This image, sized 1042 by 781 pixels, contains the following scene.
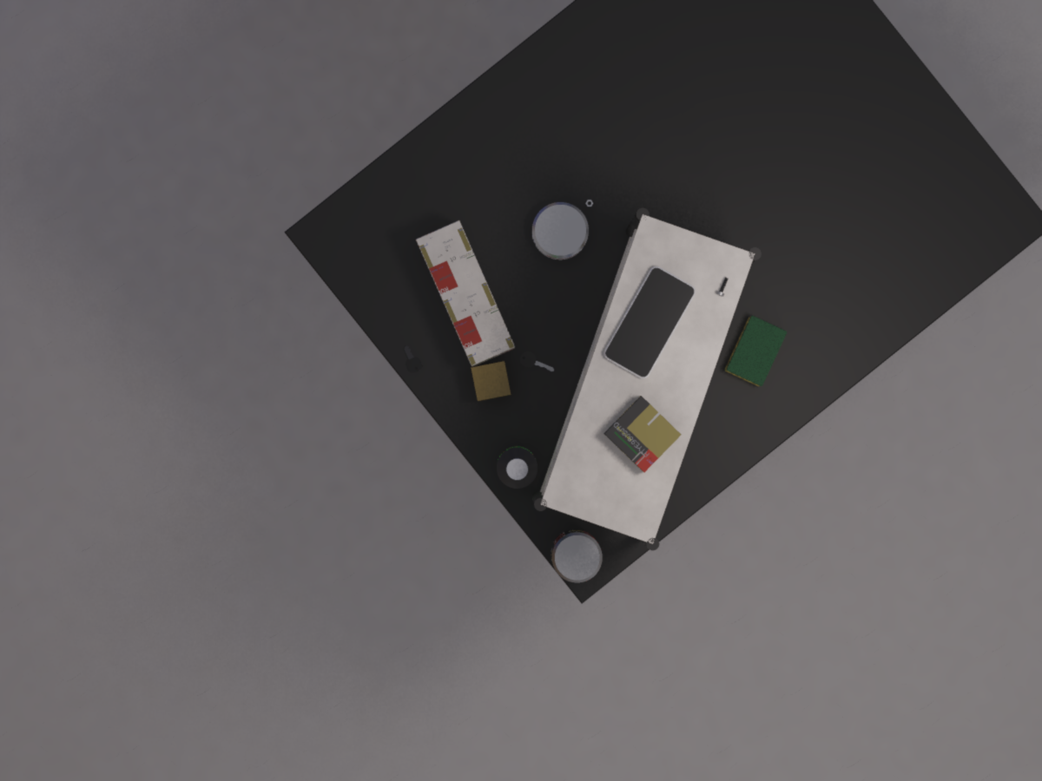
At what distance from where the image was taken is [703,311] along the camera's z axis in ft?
10.938

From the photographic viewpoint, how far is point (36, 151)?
443.7 cm

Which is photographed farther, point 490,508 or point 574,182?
point 490,508

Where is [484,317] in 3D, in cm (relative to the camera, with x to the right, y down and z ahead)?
(-5.3, -10.9, 356.8)

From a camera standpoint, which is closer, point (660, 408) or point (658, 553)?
point (660, 408)

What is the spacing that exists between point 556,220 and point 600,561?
1.694 feet

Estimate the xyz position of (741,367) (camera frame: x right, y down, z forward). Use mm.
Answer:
(330, -34, 3603)

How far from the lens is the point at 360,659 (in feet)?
14.533

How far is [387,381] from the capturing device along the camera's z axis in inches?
174.62

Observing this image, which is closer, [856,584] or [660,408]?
[660,408]

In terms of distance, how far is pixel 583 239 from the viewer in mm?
3607

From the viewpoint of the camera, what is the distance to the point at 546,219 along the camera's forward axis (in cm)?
360.7

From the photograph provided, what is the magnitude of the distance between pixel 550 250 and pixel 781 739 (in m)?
1.265

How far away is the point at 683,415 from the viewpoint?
10.933 feet

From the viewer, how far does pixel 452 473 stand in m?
4.434

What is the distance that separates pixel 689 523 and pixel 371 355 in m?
0.664

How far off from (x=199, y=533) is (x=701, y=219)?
1.282 m
